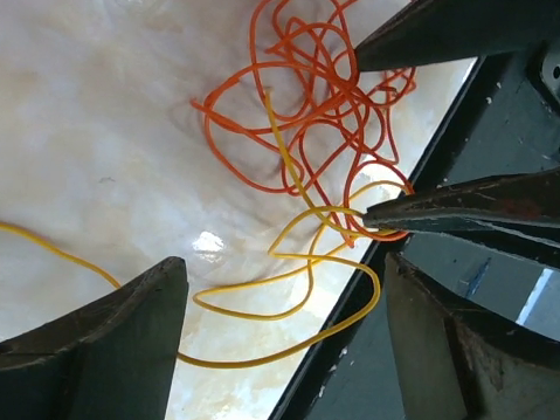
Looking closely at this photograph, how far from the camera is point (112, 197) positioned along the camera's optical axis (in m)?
0.17

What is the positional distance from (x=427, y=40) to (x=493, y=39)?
0.02 m

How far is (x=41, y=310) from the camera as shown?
6.52 inches

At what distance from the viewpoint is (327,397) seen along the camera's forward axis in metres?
0.24

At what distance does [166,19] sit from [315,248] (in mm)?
116

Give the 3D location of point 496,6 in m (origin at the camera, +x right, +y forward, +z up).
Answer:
(0.069, 0.145, 0.065)

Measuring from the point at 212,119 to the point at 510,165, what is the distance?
180 millimetres

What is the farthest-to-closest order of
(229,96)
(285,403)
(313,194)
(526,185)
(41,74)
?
(285,403), (313,194), (229,96), (41,74), (526,185)

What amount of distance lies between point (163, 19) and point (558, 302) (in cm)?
31.0

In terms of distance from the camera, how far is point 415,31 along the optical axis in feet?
0.51

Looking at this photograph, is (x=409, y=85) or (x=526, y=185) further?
(x=409, y=85)

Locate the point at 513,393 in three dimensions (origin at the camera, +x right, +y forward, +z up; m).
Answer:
(0.032, 0.063, -0.025)

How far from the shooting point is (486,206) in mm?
123

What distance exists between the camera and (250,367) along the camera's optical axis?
0.704 feet

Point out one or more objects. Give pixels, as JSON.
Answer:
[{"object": "yellow cable", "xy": [292, 284]}]

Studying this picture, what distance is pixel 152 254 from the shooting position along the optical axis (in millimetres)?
180

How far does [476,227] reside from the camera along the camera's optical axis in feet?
0.50

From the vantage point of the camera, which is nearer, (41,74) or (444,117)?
(41,74)
